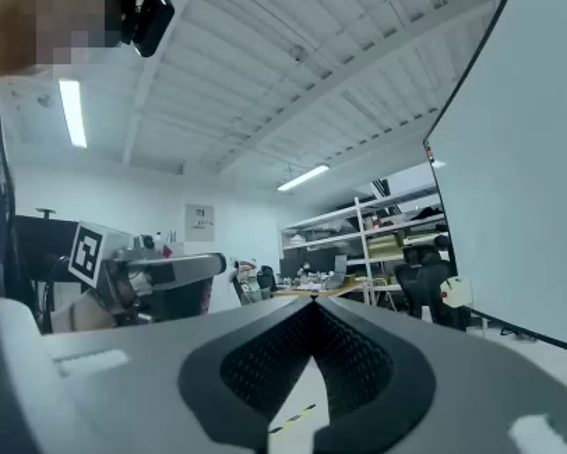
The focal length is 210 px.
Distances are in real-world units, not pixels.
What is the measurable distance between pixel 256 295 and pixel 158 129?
2.404 meters

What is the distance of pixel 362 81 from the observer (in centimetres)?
175.8

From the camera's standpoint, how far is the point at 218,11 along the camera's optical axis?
1.036 meters

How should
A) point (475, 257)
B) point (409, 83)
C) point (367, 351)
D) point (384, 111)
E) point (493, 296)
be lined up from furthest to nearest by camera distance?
1. point (384, 111)
2. point (409, 83)
3. point (475, 257)
4. point (493, 296)
5. point (367, 351)

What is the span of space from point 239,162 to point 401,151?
2.659 meters

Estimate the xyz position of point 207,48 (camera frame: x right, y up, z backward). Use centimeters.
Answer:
(-68.3, 142.8, -134.0)

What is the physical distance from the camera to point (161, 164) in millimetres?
3202

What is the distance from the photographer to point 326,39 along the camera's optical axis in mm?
1297

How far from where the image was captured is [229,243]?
3.523 m

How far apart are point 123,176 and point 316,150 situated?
2.994 m

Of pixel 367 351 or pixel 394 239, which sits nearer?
pixel 367 351

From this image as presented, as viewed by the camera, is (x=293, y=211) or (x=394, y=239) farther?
(x=293, y=211)

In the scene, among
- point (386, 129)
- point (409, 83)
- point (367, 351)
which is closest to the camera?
point (367, 351)

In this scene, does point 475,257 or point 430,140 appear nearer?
point 475,257

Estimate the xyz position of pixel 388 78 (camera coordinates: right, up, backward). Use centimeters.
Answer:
(108.0, 154.4, -169.0)

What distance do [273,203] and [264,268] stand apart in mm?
1494

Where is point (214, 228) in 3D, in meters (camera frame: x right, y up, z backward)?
(-1.115, -0.036, -3.383)

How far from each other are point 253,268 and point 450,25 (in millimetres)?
3156

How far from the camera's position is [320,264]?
3.227 m

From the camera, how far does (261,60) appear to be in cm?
152.1

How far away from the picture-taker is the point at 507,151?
1.240 feet

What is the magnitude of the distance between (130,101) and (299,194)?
143.87 inches

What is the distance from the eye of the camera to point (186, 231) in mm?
3087
